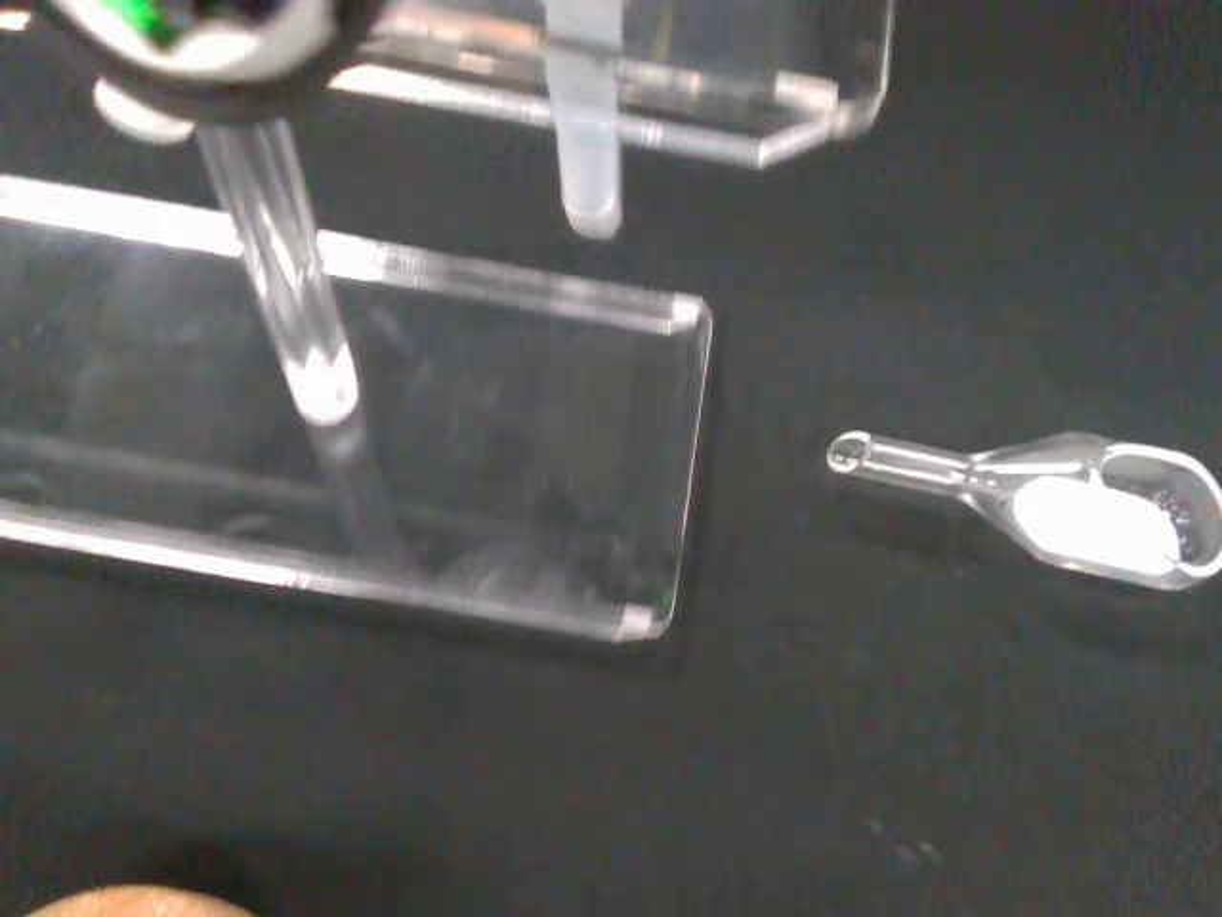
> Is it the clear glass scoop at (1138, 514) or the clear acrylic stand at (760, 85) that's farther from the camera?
Of the clear glass scoop at (1138, 514) and the clear acrylic stand at (760, 85), the one sitting further away is the clear glass scoop.
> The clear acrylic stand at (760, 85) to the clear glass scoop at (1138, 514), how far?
The clear acrylic stand at (760, 85) and the clear glass scoop at (1138, 514) sit about 225 millimetres from each other.
